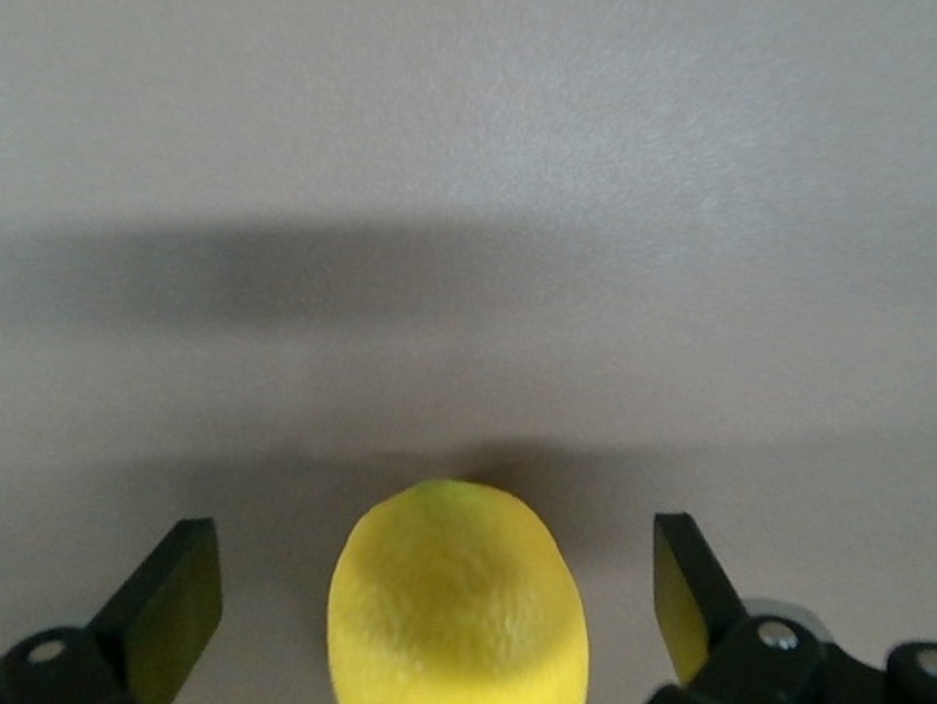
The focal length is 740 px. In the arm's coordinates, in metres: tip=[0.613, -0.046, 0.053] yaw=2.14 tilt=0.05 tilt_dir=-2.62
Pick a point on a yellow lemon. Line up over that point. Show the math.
Yellow lemon: at (457, 609)
Spot straight below the gripper: (440, 504)
Offset right in the image ~ 0.004 m
Offset up in the image ~ -0.016 m
Image right, in the arm's axes = (cos(yaw), sin(yaw)) = (cos(2.14), sin(2.14)) = (-0.539, 0.842)
Image up, in the arm's axes = (-sin(yaw), cos(yaw)) = (-0.842, -0.539)
Move = offset right * image right + offset up * image up = 0.004 * (-0.539, 0.842) + (-0.016) * (-0.842, -0.539) = (0.011, 0.012) m
New position = tip + move = (0.613, -0.046) + (0.011, 0.012) = (0.624, -0.034) m
Length of the move = sqrt(0.011**2 + 0.012**2) = 0.016 m
Lined up already (within 0.02 m)? 0.016 < 0.02, so yes
